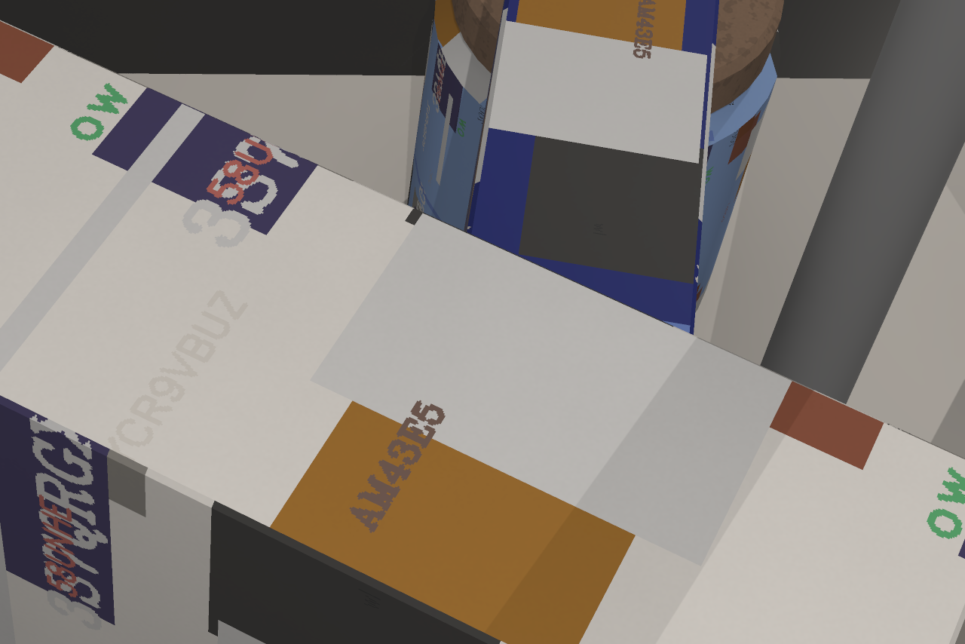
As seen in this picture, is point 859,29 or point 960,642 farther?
point 859,29

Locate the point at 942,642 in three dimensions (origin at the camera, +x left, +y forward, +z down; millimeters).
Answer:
(-61, 283, 43)

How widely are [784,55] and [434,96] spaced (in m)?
0.162

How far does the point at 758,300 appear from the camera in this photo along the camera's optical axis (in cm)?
57.2

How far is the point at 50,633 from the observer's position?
338 millimetres

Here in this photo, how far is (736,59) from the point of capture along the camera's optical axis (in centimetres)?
47.2

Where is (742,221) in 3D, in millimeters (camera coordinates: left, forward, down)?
(-72, 588, -28)

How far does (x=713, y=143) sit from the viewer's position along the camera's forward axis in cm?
48.3

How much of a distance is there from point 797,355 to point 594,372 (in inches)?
3.21

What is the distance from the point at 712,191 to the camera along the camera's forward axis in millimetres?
502

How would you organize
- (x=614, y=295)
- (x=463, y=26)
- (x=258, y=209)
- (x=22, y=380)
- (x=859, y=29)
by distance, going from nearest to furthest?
(x=22, y=380), (x=258, y=209), (x=614, y=295), (x=463, y=26), (x=859, y=29)

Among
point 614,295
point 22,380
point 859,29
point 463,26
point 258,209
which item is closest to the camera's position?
point 22,380

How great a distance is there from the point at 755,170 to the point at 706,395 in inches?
12.00

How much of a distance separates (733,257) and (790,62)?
7.9 cm

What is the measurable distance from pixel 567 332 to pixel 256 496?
5.3 cm

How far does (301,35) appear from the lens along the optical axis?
2.004ft

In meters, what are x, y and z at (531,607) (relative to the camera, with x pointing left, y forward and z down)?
(-0.007, 0.279, 0.038)

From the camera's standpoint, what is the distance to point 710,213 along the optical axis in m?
0.511

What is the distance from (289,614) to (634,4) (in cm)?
14.2

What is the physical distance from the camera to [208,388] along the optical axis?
294 mm

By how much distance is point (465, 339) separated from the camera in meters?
0.304

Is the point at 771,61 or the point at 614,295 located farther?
the point at 771,61
